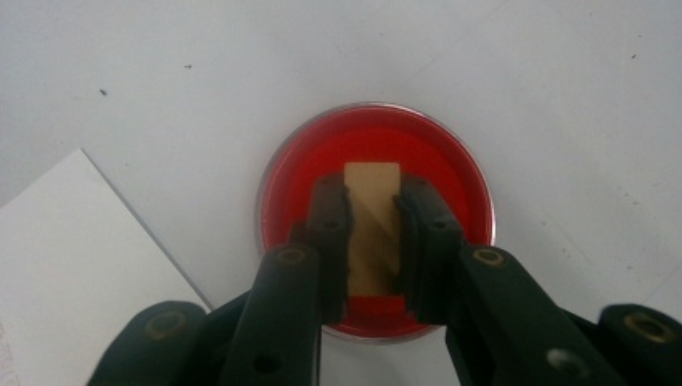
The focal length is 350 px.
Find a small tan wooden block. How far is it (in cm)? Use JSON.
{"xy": [370, 177], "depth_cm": 9.3}
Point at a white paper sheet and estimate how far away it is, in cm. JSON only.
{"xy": [89, 271], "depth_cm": 12.0}
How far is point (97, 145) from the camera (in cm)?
12.8
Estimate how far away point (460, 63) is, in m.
0.140
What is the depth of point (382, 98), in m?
0.136
